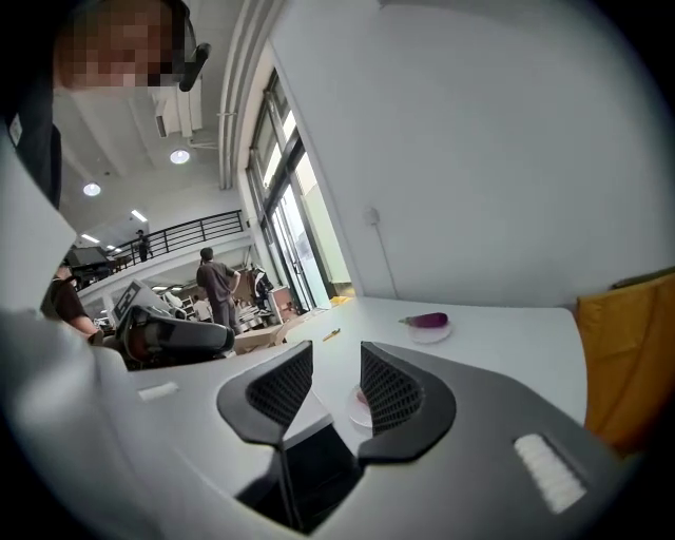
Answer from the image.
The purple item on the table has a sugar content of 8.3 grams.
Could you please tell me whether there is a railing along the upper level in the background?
Yes, there is.
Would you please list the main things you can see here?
I can see a black gripper, a white table with a purple eggplant-like item on a plate, an orange-brown chair or cover, several people, a glass door and ceiling lights.
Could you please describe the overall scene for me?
A wrist or hand-held camera looks past two dark gripper jaws towards a white table beside a plain pale wall. Behind it is a large, open indoor space with tall glass doors, people, equipment and an upper level. Someone with a blurred face is close to the camera at the upper left.
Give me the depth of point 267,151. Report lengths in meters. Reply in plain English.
The range from the camera to point 267,151 is 2.58 m.
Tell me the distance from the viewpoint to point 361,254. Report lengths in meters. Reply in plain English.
Seen from the camera, point 361,254 lies at a depth of 1.10 m.
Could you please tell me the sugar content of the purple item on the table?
8.3 grams
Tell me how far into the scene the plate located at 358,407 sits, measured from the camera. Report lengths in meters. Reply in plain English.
The distance between the lens and the plate located at 358,407 is 0.31 m.
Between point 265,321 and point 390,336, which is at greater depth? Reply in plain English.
Out of point 265,321 and point 390,336, the one further from the camera is point 265,321.
